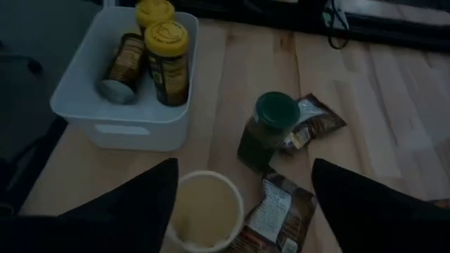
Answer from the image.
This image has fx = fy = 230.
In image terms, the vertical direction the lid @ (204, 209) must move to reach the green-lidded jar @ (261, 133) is up.
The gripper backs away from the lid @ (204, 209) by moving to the right.
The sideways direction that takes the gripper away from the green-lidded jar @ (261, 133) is left.
